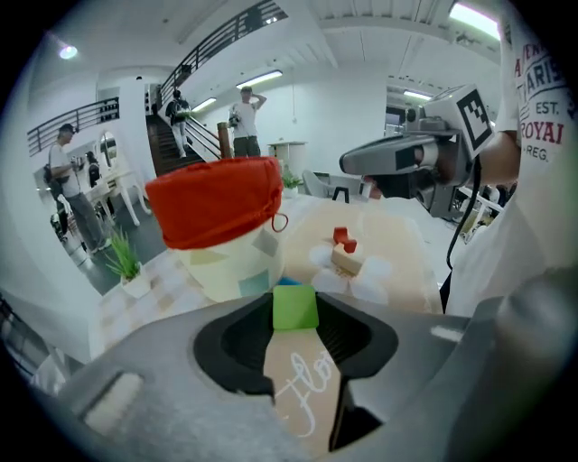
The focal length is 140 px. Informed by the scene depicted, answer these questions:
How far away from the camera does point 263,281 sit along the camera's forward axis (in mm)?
195

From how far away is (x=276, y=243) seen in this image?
0.20 metres

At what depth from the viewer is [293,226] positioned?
38.3 cm

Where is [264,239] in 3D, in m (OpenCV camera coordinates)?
(-0.033, 0.016, 0.166)

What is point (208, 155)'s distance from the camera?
2.87 metres

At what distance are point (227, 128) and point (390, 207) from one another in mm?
3482

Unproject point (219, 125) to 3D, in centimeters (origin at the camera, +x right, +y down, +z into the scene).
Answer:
(-139.2, -196.0, 209.0)

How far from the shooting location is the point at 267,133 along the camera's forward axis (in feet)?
9.99

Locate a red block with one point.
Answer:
(343, 239)

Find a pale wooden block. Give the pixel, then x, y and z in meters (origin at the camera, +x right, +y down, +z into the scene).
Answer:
[345, 261], at (0.102, 0.065, 0.241)

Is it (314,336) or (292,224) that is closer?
(314,336)

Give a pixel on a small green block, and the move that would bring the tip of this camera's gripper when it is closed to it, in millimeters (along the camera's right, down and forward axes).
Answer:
[295,307], offset (-4, 7, -17)

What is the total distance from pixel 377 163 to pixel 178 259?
16.31 inches

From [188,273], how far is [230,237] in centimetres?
20.4

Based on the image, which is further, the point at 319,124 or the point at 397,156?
the point at 319,124

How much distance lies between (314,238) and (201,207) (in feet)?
0.89

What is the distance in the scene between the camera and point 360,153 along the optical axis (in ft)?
0.41

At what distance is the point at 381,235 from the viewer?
1.097ft

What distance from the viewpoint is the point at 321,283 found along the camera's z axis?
224 mm

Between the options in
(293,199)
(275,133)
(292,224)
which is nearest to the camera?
(292,224)
